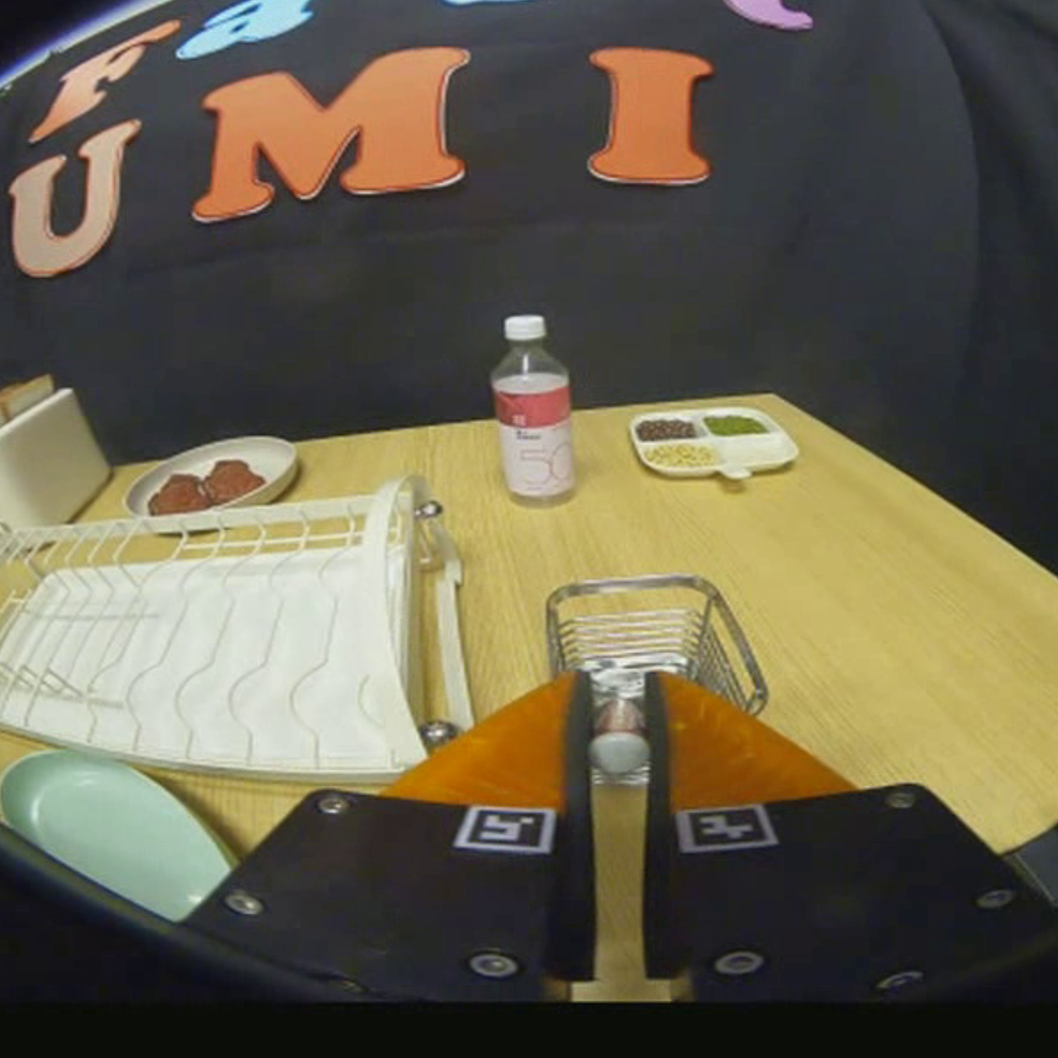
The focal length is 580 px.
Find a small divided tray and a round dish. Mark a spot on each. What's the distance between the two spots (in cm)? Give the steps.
Small divided tray: pixel (712, 441), depth ≈ 55.7 cm
Round dish: pixel (216, 475), depth ≈ 52.9 cm
Offset across the image ≈ 52.1 cm
Depth offset = 55.7 − 52.9 = 2.8 cm
Straight-line distance = √(offset across the image² + depth offset²) = √(52.1² + 2.8²) = 52.2 cm
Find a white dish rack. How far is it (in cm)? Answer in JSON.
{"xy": [194, 630], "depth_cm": 32.4}
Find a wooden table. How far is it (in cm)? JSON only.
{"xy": [925, 600], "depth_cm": 35.8}
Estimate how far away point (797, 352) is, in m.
0.765
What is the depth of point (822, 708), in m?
0.278
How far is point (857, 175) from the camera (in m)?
0.641
